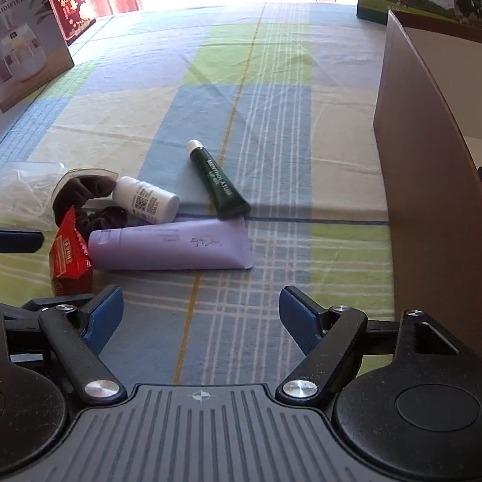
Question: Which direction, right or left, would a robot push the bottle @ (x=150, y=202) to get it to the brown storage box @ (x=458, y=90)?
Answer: right

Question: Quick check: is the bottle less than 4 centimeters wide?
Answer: yes

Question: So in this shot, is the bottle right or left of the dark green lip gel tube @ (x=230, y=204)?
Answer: left

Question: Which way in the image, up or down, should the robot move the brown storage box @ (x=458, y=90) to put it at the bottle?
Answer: down

